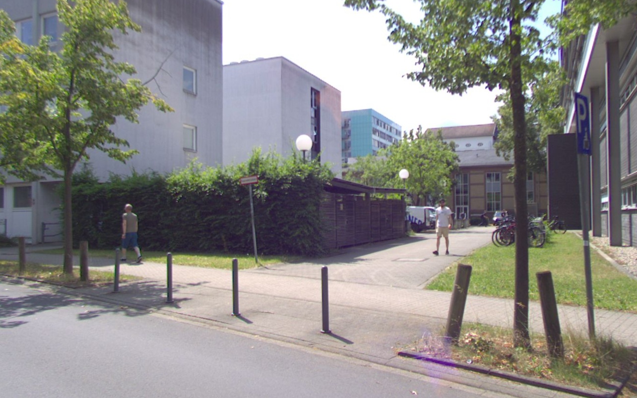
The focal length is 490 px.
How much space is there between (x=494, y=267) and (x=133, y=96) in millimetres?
9152

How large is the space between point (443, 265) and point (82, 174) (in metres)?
18.9

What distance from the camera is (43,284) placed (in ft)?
35.0

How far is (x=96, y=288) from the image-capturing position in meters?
10.1

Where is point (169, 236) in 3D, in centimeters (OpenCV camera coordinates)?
(-541, 131, 1810)

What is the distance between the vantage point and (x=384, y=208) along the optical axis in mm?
24324

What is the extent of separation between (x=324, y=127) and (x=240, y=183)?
36377mm

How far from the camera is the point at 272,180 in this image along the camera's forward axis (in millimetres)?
16605

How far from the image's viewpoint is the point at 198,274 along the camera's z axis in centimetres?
1178

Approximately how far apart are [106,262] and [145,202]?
3.92m

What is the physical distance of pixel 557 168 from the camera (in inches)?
1390

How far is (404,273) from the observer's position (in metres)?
11.3

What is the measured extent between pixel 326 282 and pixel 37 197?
63.9 feet

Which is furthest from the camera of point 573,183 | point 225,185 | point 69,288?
point 573,183

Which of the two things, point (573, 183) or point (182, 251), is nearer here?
point (182, 251)

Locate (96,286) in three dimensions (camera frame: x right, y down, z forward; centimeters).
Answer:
(-451, 174, 1016)

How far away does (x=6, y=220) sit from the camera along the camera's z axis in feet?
83.0

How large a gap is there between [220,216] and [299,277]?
715 centimetres

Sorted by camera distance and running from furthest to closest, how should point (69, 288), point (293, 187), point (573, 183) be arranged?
point (573, 183), point (293, 187), point (69, 288)

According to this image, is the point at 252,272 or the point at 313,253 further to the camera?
the point at 313,253

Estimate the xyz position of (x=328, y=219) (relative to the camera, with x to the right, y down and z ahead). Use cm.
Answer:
(37, 74, 1817)

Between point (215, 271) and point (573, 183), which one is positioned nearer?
point (215, 271)

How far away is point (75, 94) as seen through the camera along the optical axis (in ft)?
39.8
